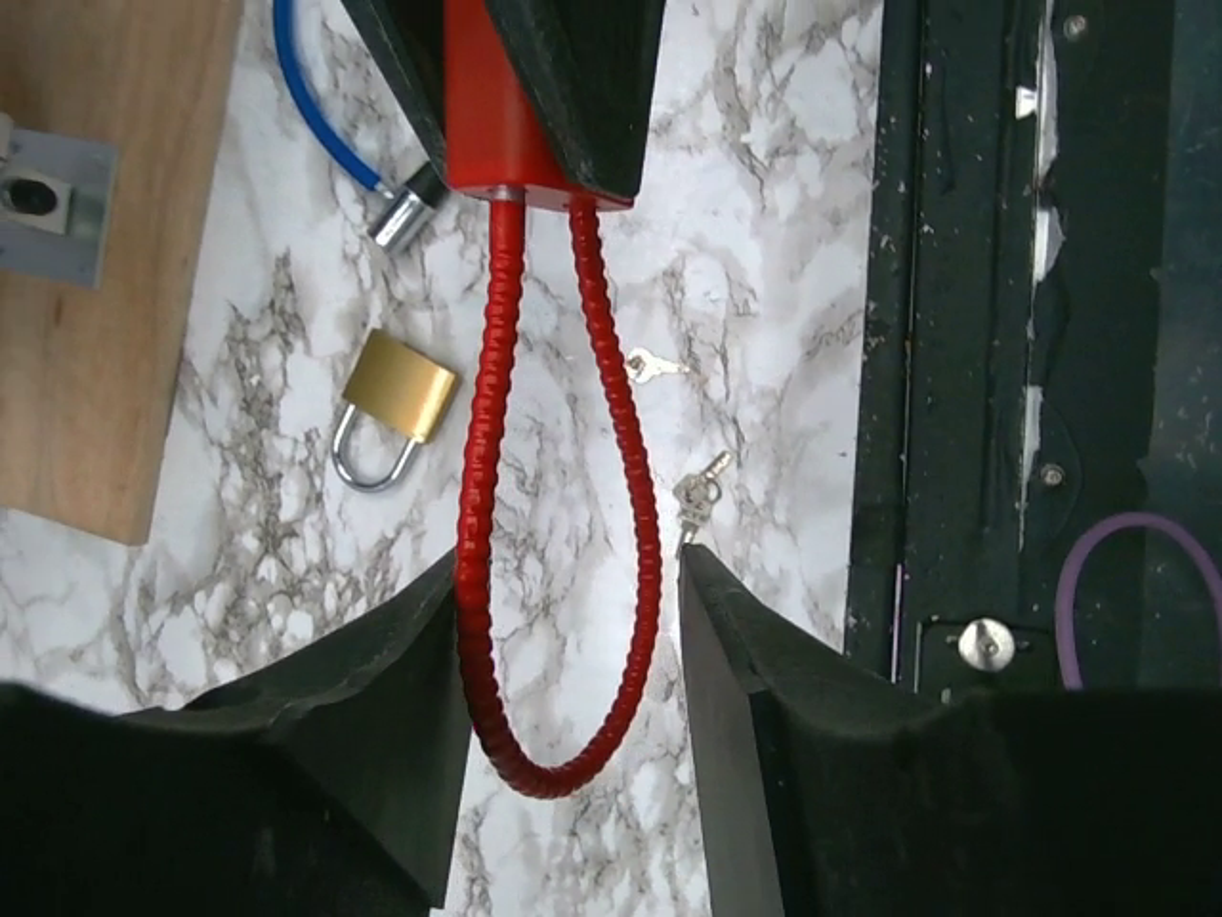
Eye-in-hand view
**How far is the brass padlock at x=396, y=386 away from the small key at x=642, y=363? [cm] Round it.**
The 3D distance between the brass padlock at x=396, y=386 and the small key at x=642, y=363 comes to 16 centimetres.

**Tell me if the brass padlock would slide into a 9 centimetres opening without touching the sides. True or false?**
true

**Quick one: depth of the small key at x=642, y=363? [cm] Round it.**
The z-distance from the camera to the small key at x=642, y=363 is 46 centimetres.

